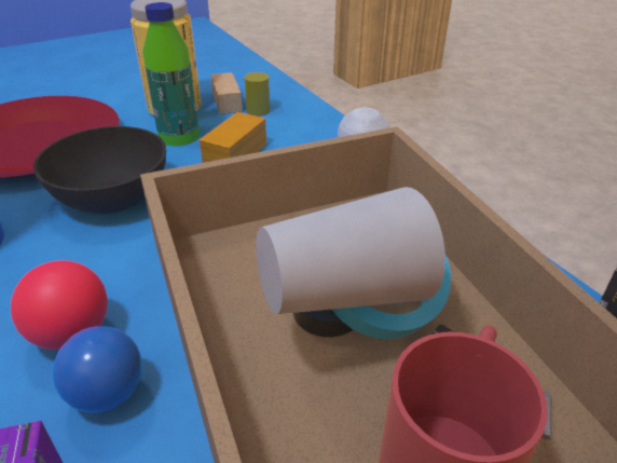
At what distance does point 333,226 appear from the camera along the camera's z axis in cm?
34.0

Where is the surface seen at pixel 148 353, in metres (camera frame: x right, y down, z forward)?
(-0.123, 0.094, 0.413)

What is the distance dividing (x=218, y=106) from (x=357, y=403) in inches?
19.35

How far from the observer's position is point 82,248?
0.51 m

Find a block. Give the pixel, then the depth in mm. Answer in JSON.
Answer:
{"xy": [234, 138], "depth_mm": 609}

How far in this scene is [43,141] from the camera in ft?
2.18

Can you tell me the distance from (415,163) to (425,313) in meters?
0.17

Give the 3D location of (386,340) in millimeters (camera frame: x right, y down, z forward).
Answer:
(61, 85, 421)

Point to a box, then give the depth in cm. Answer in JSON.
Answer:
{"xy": [227, 93], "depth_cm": 72.2}

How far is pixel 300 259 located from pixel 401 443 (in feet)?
0.38

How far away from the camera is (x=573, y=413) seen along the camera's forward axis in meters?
0.37

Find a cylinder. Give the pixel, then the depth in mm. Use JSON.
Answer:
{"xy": [257, 94], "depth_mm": 714}

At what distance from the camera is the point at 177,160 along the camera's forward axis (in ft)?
2.10

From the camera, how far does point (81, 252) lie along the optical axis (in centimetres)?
50.7

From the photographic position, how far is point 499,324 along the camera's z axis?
1.428 feet

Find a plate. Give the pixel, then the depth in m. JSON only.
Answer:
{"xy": [28, 131], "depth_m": 0.687}

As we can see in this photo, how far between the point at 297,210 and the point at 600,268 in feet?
4.00

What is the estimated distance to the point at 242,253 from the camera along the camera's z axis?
503 mm
